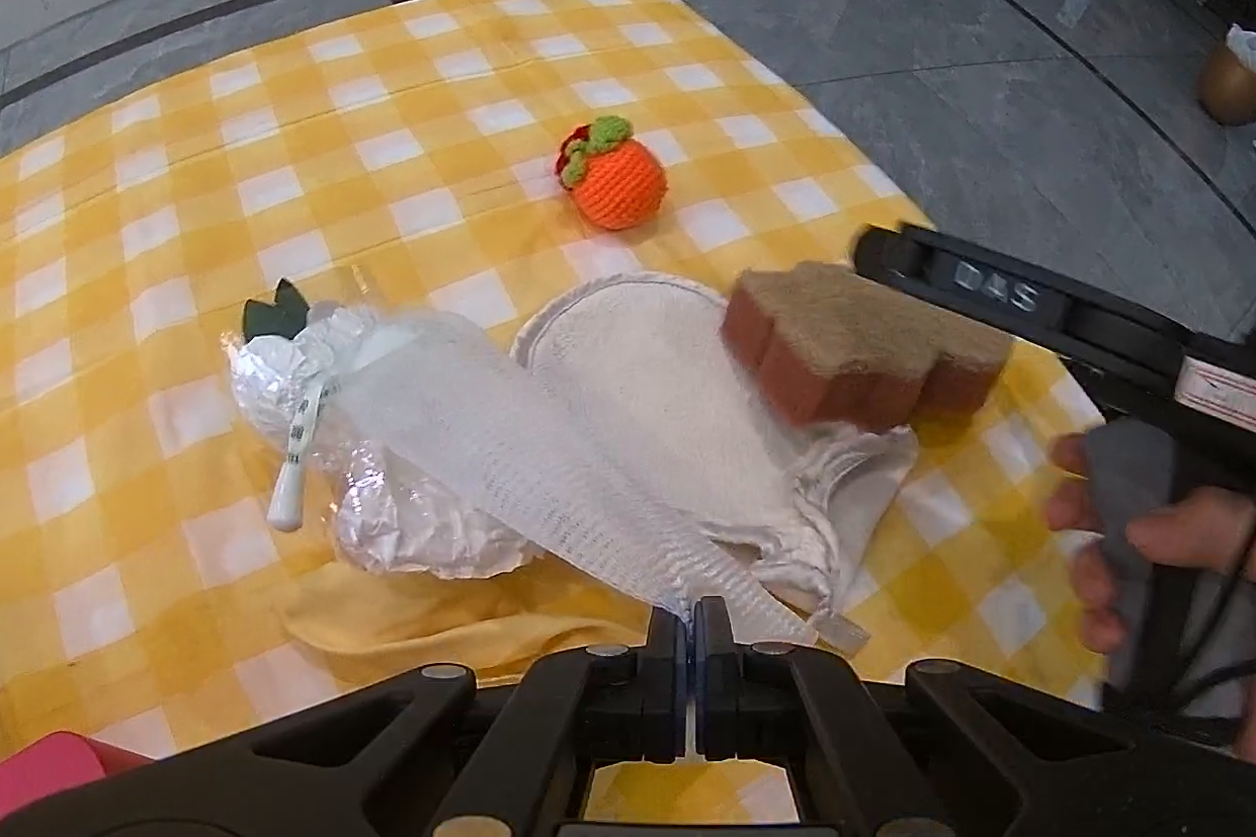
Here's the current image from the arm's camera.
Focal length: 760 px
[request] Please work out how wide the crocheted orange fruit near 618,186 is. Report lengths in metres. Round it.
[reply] Around 0.04 metres across.
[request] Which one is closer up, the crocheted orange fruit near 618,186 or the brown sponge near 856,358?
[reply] Should be the brown sponge.
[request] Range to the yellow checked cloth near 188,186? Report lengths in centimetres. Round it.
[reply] 28 centimetres from the camera.
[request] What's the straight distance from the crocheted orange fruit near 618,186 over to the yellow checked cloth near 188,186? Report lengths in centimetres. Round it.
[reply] Straight line: 21 centimetres.
